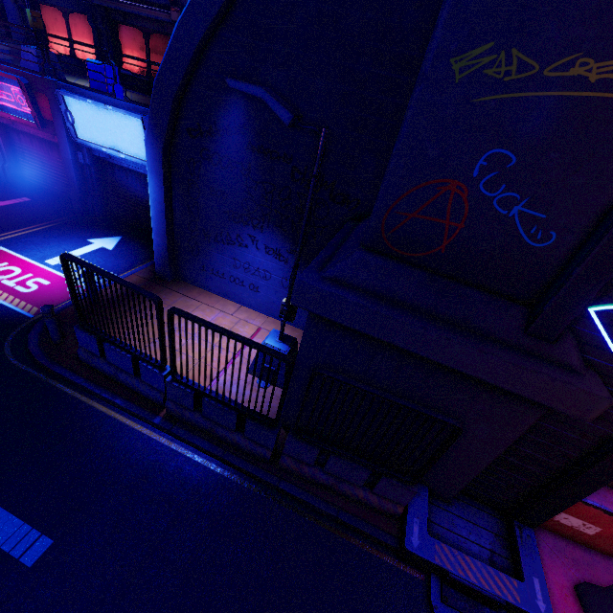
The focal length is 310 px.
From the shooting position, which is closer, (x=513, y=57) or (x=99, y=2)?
(x=513, y=57)

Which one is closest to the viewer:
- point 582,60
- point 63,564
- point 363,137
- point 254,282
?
point 582,60

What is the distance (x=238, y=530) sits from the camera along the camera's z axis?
5426mm

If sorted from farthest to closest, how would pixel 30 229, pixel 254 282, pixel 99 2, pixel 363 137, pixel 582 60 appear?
pixel 99 2 > pixel 30 229 > pixel 254 282 > pixel 363 137 > pixel 582 60

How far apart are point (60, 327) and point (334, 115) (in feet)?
27.9

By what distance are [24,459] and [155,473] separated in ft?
7.62

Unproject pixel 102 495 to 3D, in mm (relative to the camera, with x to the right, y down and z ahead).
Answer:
(-3612, 3341, 5414)

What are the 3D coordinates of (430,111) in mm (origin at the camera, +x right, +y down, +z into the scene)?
(1476, -2320, 3648)

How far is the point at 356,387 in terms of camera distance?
4.68 meters

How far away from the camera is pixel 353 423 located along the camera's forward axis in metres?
6.17

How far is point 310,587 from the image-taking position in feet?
16.4

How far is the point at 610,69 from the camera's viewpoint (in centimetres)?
300

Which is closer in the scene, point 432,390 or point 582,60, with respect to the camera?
point 582,60

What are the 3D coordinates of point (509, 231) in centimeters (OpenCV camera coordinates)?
(262, -97, 397)

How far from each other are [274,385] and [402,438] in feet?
7.46

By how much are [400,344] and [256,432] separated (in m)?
3.36

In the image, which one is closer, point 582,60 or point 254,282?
point 582,60

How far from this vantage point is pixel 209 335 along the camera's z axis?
29.0 ft

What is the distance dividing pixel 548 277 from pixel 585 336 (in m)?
1.03

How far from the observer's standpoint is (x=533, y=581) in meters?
5.36

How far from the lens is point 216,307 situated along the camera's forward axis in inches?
390

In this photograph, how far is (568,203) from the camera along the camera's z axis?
143 inches

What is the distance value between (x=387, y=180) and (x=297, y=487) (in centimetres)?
573
